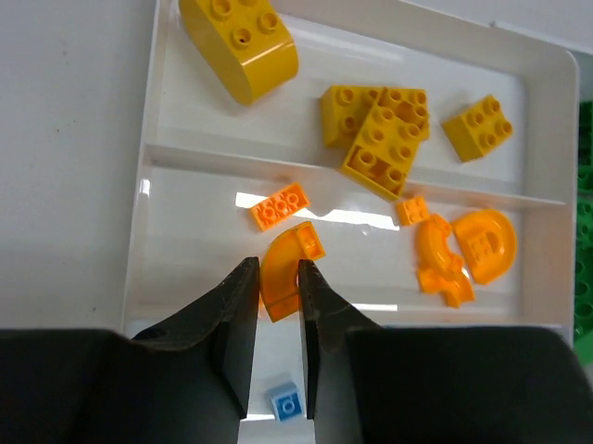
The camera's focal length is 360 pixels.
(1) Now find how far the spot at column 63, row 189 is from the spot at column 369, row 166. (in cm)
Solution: 15.4 centimetres
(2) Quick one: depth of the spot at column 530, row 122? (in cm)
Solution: 26.8 centimetres
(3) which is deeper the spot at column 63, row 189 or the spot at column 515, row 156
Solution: the spot at column 515, row 156
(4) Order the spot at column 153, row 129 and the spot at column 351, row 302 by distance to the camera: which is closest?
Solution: the spot at column 153, row 129
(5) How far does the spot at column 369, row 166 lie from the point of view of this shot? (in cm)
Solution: 17.1 centimetres
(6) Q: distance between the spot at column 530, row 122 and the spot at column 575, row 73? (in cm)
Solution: 4.0 centimetres
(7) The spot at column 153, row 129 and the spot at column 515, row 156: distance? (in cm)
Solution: 24.9 centimetres
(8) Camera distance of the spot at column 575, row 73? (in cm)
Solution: 23.8 centimetres
